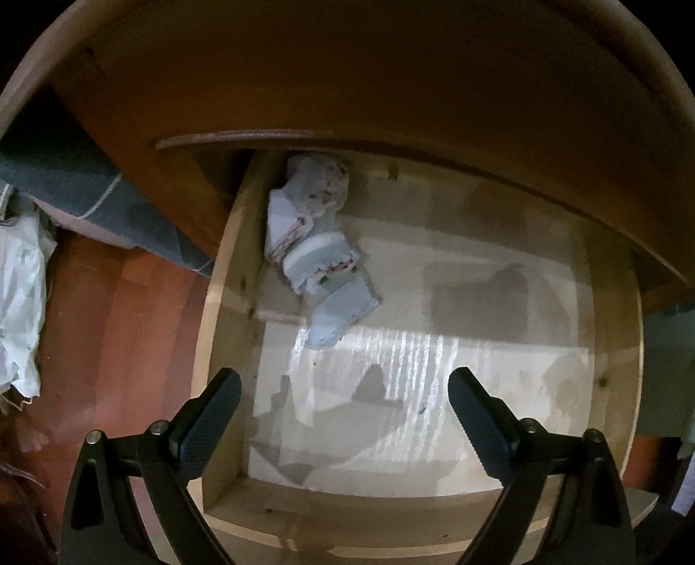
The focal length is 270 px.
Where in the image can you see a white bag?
[21,295]

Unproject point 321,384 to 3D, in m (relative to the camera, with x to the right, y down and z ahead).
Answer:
(-0.018, 0.065, 0.187)

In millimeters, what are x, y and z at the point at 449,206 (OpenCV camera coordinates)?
(94, -80, 222)

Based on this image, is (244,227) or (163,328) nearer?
(244,227)

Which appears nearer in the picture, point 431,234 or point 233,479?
point 233,479

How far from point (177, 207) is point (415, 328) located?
17.6 cm

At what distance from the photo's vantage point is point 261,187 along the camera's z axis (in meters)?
0.153

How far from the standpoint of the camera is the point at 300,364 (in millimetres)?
189

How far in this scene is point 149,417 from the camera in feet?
1.304

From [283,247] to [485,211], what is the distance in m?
0.189

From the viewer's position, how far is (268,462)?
0.557ft

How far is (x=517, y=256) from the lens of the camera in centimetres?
21.5

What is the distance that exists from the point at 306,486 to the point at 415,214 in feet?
0.788

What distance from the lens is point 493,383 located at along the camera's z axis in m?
0.189

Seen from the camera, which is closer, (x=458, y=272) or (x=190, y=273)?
(x=458, y=272)

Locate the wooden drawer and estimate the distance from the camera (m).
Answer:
(226,330), 0.139 m

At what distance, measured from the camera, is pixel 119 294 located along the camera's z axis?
457 millimetres

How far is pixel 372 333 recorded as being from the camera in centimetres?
19.6

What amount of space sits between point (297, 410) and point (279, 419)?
0.052 feet
